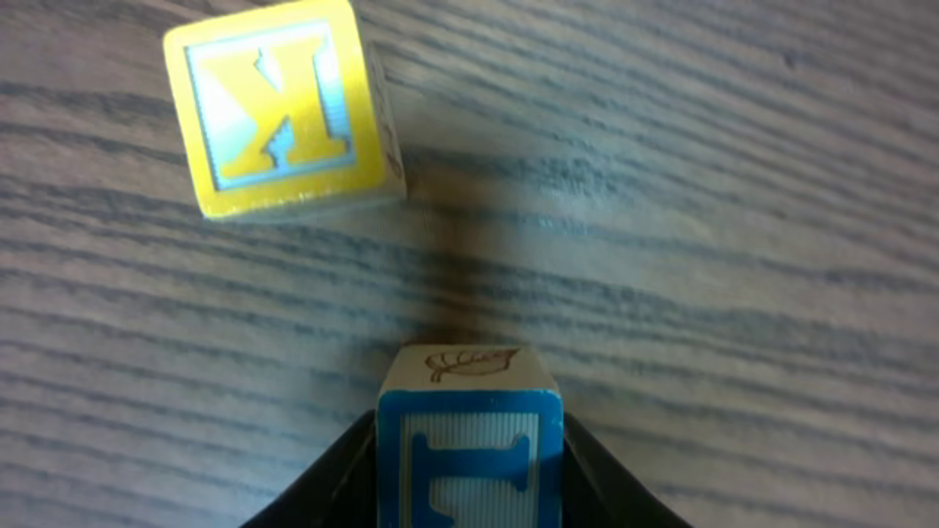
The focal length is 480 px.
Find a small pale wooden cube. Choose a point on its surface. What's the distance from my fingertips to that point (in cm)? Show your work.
Where the fingertips would meet: at (464, 437), depth: about 9.5 cm
Small pale wooden cube: at (471, 408), depth: about 7.5 cm
Ahead = object depth - fingertip depth = 7.5 - 9.5 = -2.0 cm
Right of the fingertips: about 0.1 cm
Down from the fingertips: about -1.2 cm
Distance = sqrt(ahead^2 + right^2 + down^2) = sqrt((-2.0)^2 + 0.1^2 + (-1.2)^2) = 2.3 cm
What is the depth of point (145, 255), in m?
0.103
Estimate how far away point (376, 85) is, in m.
0.082
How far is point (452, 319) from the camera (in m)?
0.105
